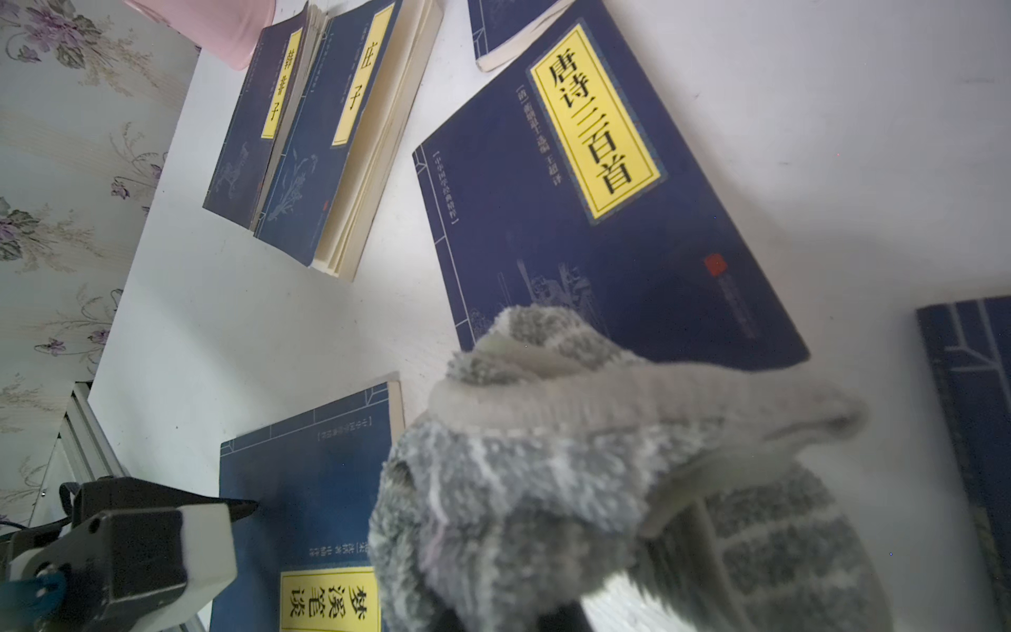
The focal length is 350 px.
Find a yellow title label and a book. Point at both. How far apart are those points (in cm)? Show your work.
Yellow title label: at (608, 156), depth ≈ 16.2 cm
Book: at (577, 214), depth ≈ 16.5 cm
Difference in the image plane ≈ 2.7 cm
Depth difference = 16.5 - 16.2 = 0.3 cm
Total distance = √(difference in the image plane² + depth difference²) = √(2.7² + 0.3²) = 2.7 cm
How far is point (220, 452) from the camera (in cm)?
28.9
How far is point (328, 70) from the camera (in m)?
0.284
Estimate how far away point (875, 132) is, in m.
0.125
